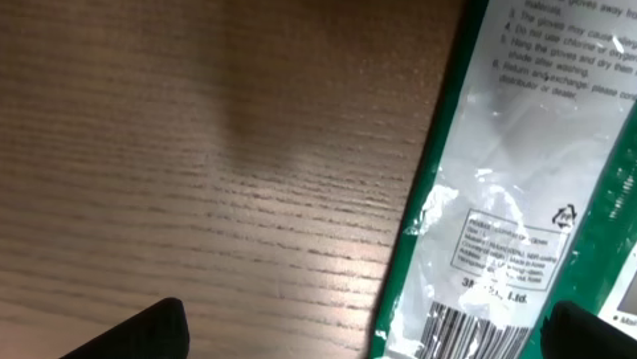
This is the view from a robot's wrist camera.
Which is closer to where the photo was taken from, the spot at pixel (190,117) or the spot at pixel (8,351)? The spot at pixel (190,117)
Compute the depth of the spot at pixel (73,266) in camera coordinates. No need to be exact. 17 centimetres
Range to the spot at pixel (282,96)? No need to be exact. 14 centimetres
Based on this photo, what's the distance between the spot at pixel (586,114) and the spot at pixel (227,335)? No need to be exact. 15 centimetres
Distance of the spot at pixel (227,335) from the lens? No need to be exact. 17 centimetres
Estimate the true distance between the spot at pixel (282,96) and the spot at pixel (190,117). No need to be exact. 3 centimetres
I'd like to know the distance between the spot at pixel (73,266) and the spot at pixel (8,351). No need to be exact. 5 centimetres
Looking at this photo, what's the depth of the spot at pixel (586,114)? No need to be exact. 12 centimetres
